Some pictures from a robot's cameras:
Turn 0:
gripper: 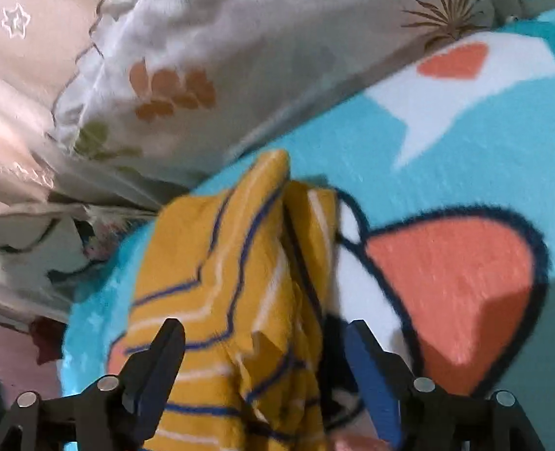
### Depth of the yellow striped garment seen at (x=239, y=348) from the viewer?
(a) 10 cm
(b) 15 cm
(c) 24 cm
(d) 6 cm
b

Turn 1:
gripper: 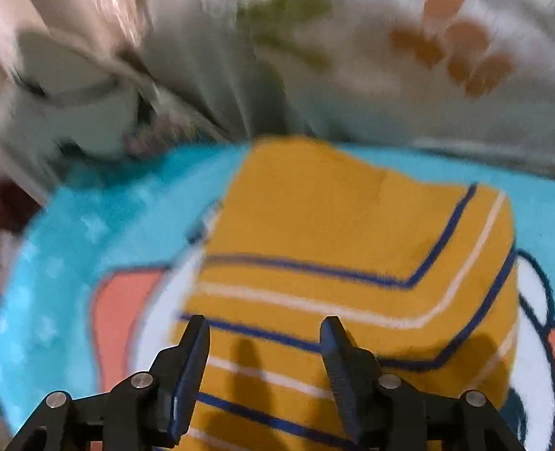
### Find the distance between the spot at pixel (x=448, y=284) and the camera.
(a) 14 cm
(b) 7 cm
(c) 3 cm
a

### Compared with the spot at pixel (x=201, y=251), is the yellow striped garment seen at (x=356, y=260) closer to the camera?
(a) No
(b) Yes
b

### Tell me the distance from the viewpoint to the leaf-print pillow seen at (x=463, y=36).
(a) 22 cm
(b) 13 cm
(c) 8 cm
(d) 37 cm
b

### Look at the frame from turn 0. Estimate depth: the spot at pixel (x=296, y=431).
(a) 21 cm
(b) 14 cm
b

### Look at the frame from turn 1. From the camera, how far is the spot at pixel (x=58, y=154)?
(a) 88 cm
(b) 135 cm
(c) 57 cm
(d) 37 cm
d

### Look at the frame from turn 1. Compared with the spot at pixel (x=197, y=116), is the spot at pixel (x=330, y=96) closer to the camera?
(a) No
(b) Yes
b

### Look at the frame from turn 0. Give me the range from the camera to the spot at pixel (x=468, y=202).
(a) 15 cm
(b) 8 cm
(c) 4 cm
a

